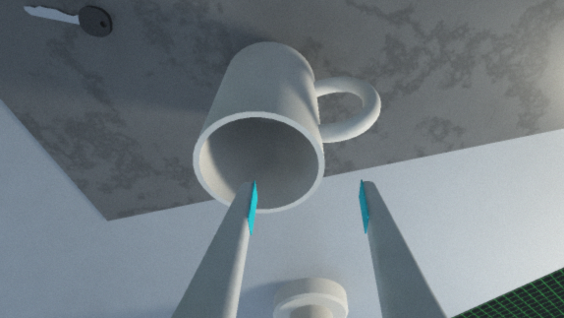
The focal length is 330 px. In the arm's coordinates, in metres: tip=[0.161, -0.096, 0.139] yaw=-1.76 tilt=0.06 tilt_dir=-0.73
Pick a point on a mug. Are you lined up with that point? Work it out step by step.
Mug: at (268, 142)
Going straight down, the gripper lands at: (302, 79)
Offset right in the picture ≈ -0.025 m
Offset up in the picture ≈ -0.036 m
Picture right, in the arm's axes = (cos(yaw), sin(yaw)) = (cos(-1.76), sin(-1.76)) = (-0.188, -0.982)
Picture up, in the arm's axes = (-sin(yaw), cos(yaw)) = (0.982, -0.188)
Move = offset right × picture right + offset up × picture up = -0.025 × (-0.188, -0.982) + (-0.036) × (0.982, -0.188) = (-0.031, 0.031) m
Goal = tip + move = (0.161, -0.096) + (-0.031, 0.031) = (0.130, -0.065) m
Distance to move = √((-0.031)² + 0.031²) = 0.044 m
Lined up (within 0.02 m)? 0.044 ≥ 0.02, so no
